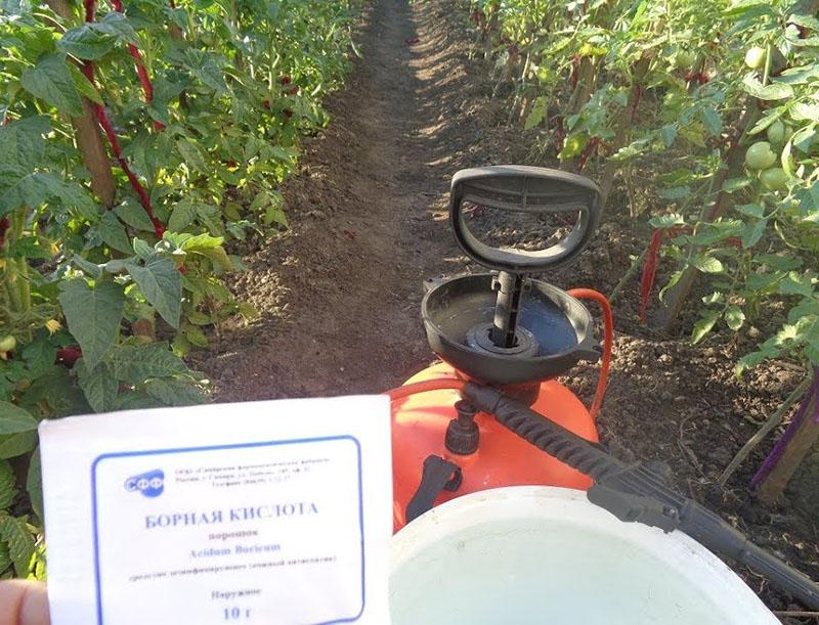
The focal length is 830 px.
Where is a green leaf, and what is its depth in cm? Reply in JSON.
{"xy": [92, 316], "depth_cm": 69.9}
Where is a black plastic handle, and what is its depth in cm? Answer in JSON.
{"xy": [524, 201], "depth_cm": 79.0}
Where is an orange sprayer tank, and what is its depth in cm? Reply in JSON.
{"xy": [499, 344], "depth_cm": 85.9}
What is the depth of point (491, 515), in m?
0.727
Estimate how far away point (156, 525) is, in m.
0.523
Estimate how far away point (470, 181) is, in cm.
78.3
